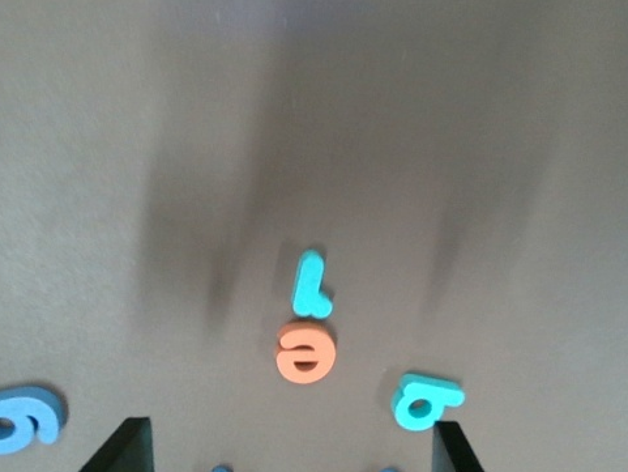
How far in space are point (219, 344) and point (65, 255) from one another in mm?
69

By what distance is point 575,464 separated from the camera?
0.877 feet

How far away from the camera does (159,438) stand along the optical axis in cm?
21.9

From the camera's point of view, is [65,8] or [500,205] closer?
[65,8]

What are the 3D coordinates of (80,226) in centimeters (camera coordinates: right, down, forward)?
(-8.7, -0.3, 19.1)

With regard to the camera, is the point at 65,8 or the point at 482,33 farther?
the point at 482,33

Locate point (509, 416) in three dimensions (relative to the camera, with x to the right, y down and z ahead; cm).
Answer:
(10.0, 9.2, 25.0)

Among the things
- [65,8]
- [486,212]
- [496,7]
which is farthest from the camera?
[486,212]

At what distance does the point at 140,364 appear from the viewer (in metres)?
0.21

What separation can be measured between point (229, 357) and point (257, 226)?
5.8 cm

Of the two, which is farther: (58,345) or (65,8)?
(58,345)

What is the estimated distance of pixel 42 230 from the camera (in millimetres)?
189

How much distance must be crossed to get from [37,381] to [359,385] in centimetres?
13.5

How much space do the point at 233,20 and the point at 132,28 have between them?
1.36 inches

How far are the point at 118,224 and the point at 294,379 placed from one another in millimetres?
96

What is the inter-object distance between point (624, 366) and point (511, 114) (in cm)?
15.1

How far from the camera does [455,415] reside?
0.24 meters

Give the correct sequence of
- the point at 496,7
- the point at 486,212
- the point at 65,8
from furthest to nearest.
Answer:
the point at 486,212 → the point at 496,7 → the point at 65,8

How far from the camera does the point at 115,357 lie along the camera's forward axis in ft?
0.68

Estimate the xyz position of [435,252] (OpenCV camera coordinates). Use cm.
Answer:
(5.3, 0.8, 21.9)

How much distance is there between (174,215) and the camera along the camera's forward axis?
0.20 metres

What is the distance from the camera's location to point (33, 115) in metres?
0.18

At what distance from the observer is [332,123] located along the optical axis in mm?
198
